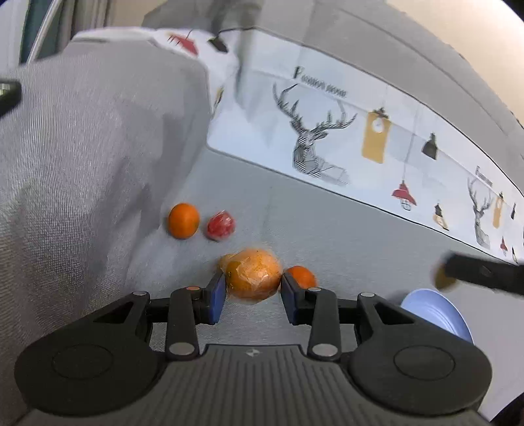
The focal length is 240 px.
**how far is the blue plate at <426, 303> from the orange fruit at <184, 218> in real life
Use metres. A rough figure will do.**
0.34 metres or so.

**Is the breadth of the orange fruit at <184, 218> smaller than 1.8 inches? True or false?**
true

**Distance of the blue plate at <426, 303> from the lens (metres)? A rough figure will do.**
Close to 0.27 metres.

